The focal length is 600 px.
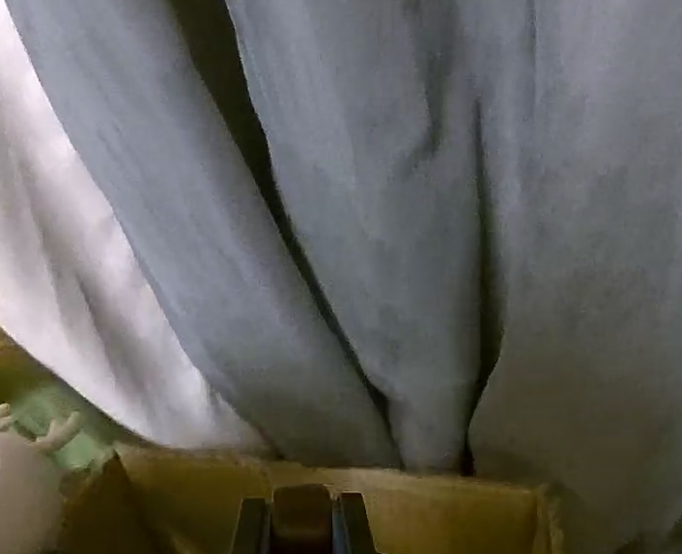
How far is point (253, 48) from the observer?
0.210m

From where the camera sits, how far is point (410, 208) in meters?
0.234

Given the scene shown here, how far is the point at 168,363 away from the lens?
0.382 meters

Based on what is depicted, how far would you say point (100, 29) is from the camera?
195 millimetres

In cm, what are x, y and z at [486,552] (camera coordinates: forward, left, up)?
(26.2, -7.4, -13.2)

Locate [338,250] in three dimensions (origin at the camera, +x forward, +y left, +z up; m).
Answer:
(0.245, 0.001, 0.011)

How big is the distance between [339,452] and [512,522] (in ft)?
0.314

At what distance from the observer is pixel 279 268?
9.44 inches

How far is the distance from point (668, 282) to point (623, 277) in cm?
1.8

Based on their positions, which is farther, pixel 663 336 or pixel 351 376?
pixel 351 376

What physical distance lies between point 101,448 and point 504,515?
0.731 feet

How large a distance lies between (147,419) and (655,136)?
1.043ft

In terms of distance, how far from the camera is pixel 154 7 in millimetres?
191

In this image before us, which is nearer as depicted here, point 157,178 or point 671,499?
point 157,178

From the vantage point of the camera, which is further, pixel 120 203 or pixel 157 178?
pixel 120 203

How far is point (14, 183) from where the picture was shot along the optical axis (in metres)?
0.304

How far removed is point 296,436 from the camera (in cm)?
29.6

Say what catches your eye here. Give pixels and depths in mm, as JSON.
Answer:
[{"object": "cardboard box", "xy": [443, 527], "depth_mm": 262}]
